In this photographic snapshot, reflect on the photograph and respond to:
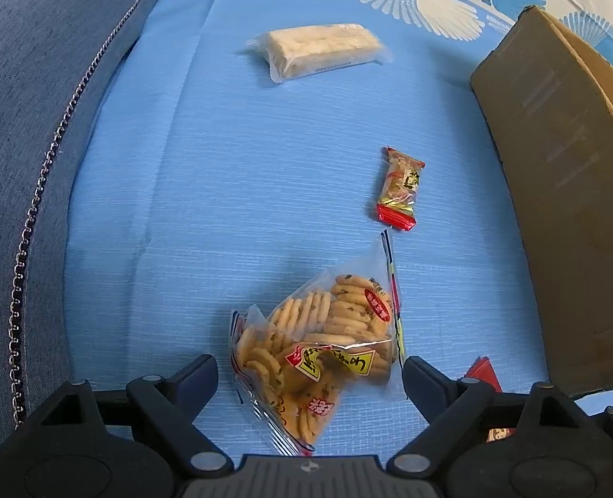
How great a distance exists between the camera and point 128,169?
0.197m

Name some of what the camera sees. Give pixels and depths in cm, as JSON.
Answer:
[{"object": "small candy", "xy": [397, 186], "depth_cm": 22.0}, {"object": "pale bar", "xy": [316, 51], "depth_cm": 24.6}]

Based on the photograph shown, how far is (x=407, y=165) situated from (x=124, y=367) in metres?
0.216

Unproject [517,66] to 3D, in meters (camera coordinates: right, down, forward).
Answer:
(0.201, -0.182, 0.254)

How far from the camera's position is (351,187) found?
22.6 cm

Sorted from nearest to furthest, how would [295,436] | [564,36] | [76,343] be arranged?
[295,436]
[76,343]
[564,36]

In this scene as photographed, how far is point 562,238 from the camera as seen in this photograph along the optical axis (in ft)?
0.687

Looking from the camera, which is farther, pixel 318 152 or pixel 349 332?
pixel 318 152

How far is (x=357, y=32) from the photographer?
0.895ft

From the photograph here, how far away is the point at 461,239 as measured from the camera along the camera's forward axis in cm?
23.2

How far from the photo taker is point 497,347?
204 millimetres

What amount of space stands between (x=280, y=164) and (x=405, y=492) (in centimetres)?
20.2

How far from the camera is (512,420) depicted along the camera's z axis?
7.4 centimetres

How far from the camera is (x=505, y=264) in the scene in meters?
0.235

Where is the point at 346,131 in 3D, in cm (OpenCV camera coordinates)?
(2.9, -8.9, 24.8)

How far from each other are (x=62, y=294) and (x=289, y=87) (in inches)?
8.60

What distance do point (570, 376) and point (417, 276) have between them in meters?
0.146
